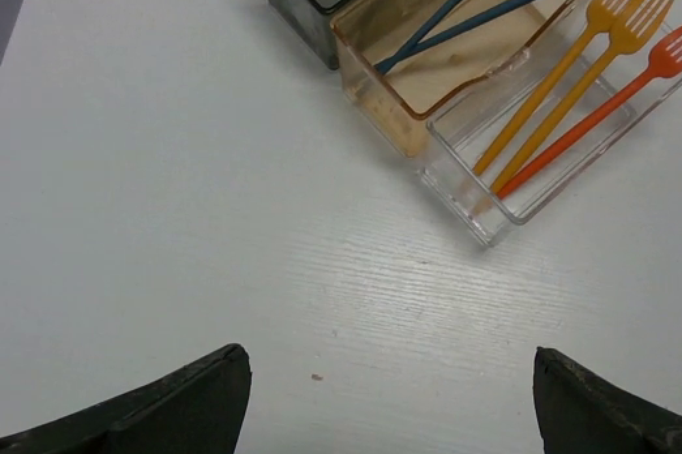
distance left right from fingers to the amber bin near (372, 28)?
left by 19 millimeters

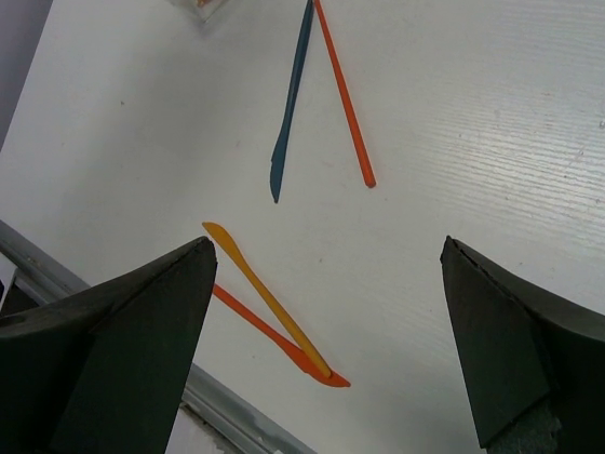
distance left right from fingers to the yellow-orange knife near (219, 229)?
left by 113 millimeters

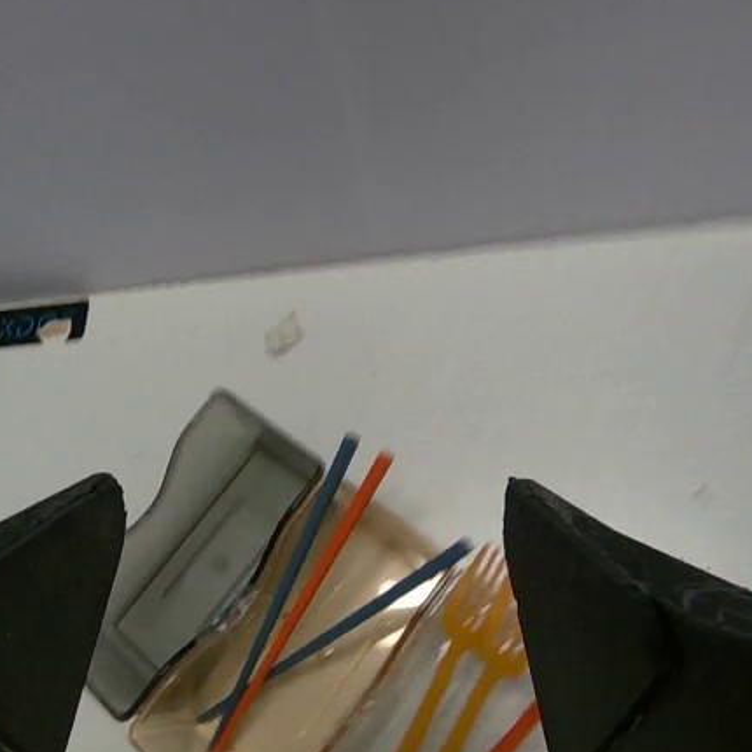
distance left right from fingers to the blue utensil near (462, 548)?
right by 63 millimeters

